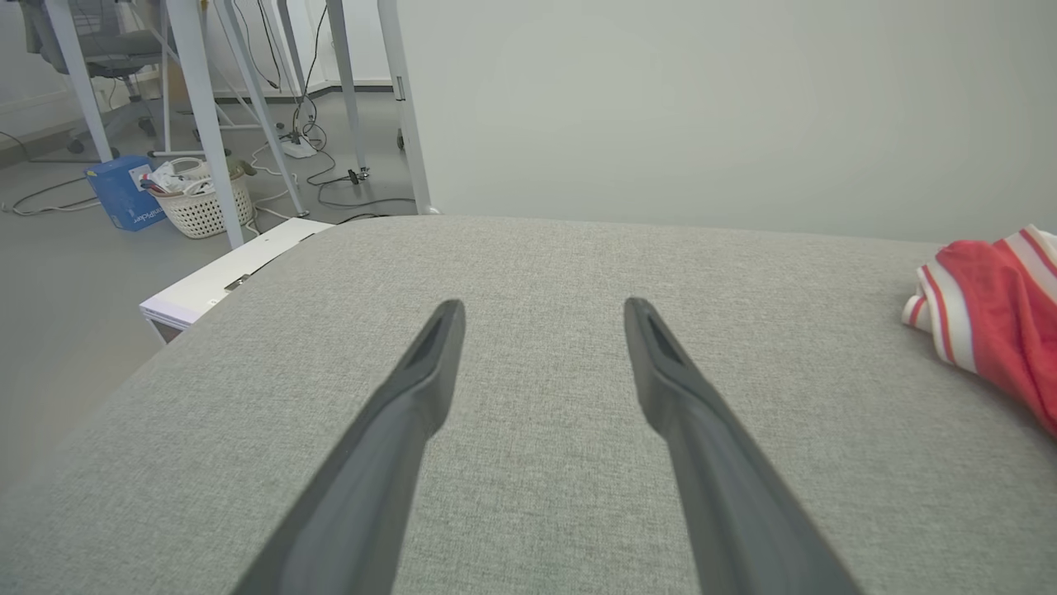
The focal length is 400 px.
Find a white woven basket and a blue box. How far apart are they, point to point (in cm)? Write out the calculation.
White woven basket: at (202, 202), depth: about 108.7 cm
Blue box: at (124, 195), depth: about 113.2 cm
Difference across the image: about 28.8 cm
Depth difference = 113.2 - 108.7 = 4.5 cm
Straight-line distance = sqrt(difference across the image^2 + depth difference^2) = sqrt(28.8^2 + 4.5^2) = 29.1 cm
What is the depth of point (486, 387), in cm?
22.6
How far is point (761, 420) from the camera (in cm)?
20.3
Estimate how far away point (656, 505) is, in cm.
17.3
